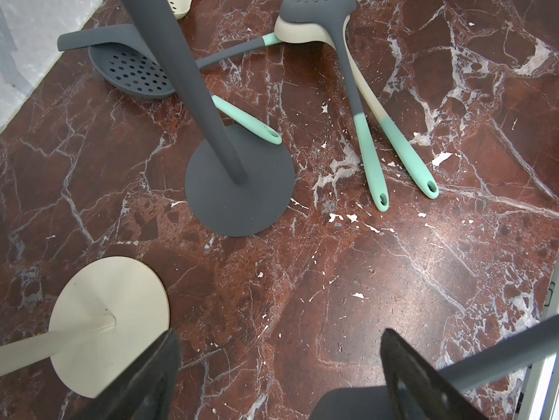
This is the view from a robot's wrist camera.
does the camera sit more than 70 cm from the grey skimmer at <136, 73>

no

How far is point <289, 340> located from point <544, 47>? Use cm. Use a full sentence.

The straight-line distance between point <289, 340> and point <544, 47> is 49.4 cm.

Please tell me the depth of point <545, 266> as seen from the camera. Use cm. Use a full sentence.

The distance from the camera to point <545, 266> comes out to 26.0 cm.

How far off is point <436, 89> from whoever took this picture? Use cm. Use a full sentence.

Relative to the camera, point <436, 89> sits at a depth of 31.2 cm.

how much further is point <544, 47> than point <531, 315> from the cam
Use cm. Use a full sentence.

From the camera, point <544, 47> is more distant than point <531, 315> by 6.5 cm.

Find the distance between the grey skimmer at <136, 73> and point <165, 338>. Use cm. Use a full sentence.

Measured point to point, the grey skimmer at <136, 73> and point <165, 338> are 31.7 cm apart.

Compute the depth of point <289, 340> in camera coordinates. Use cm. Use a full sentence.

Point <289, 340> sits 26.0 cm from the camera.

how far apart point <436, 89> and point <531, 315>
Use cm. Use a full sentence.

The distance from point <436, 89> to point <531, 315> is 27.2 cm.

